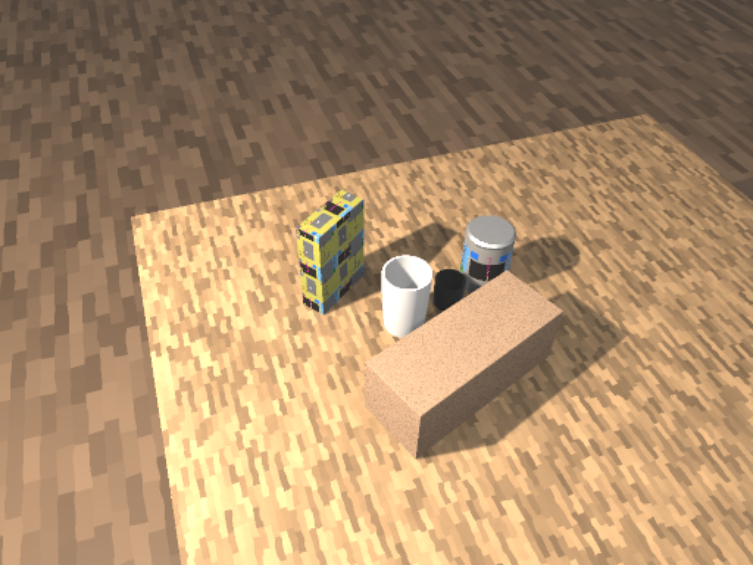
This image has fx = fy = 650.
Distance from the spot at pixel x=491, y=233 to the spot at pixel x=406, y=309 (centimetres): 17.6
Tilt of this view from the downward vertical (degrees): 44
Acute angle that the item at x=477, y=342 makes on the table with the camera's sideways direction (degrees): 40
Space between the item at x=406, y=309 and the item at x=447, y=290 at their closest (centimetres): 2.5
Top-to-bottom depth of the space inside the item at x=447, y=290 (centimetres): 4.6
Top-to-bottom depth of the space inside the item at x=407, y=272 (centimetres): 10.0
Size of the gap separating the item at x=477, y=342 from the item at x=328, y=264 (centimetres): 16.6
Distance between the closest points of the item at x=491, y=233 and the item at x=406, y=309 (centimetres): 8.3
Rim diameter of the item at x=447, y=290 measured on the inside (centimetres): 4.5
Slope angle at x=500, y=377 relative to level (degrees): 90
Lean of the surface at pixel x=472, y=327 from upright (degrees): 90
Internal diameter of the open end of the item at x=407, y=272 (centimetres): 6.4
